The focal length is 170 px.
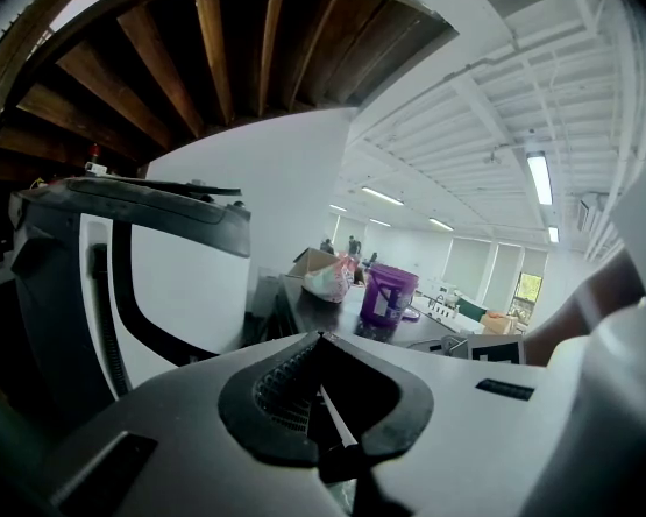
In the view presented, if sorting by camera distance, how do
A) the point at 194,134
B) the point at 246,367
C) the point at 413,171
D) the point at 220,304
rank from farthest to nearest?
the point at 413,171, the point at 194,134, the point at 220,304, the point at 246,367

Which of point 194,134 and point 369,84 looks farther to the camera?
point 369,84

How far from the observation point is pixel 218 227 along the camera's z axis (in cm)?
33.8

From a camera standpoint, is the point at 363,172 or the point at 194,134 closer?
the point at 194,134

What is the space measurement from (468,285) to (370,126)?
18.395ft

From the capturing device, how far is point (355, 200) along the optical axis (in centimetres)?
487.8

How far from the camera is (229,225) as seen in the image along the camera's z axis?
0.366 meters

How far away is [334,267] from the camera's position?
2.056 feet

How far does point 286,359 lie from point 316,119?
195.3 cm

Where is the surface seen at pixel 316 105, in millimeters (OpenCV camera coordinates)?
(-60, -1448, 1321)

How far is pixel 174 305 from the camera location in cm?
28.8

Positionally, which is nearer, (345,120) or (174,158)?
(174,158)

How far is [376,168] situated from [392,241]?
3320 mm

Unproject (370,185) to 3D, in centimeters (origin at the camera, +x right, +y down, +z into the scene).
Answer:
(114.8, -172.7, 391.0)

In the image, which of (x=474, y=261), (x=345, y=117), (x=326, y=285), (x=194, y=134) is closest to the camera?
(x=326, y=285)

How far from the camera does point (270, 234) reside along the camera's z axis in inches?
62.44

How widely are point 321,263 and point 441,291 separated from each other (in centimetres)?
544.5

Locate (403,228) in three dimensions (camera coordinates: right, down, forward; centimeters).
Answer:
(272.5, -98.1, 561.1)

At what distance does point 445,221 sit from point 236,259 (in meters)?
6.108

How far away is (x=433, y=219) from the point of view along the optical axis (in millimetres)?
4814

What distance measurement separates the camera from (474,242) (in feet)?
15.229

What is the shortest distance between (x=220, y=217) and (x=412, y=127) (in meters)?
2.400

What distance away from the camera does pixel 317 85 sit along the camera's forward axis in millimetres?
1046
